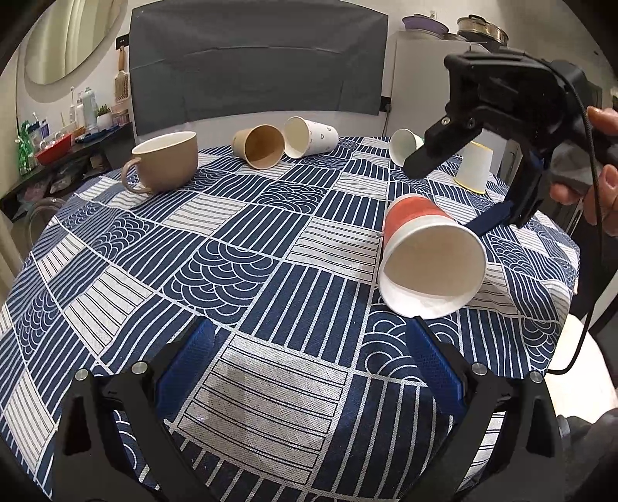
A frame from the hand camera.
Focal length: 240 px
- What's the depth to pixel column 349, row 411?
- About 104 millimetres.
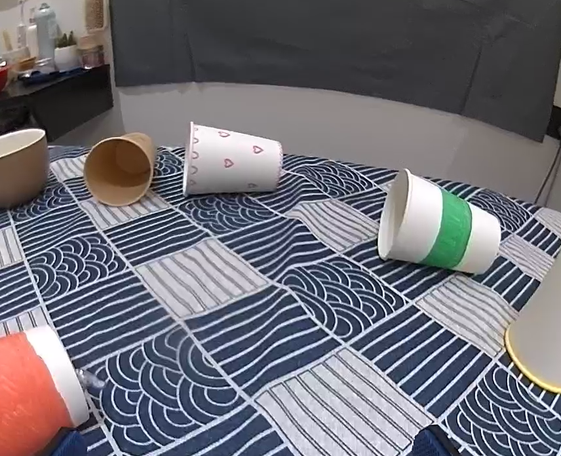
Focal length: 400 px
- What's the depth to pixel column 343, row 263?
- About 315 millimetres.
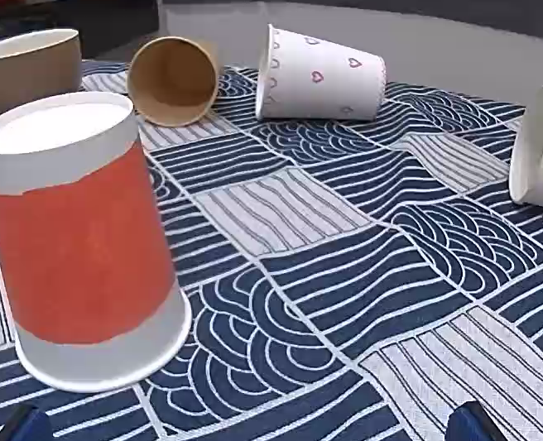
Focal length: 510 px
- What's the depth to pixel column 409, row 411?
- About 163 millimetres.
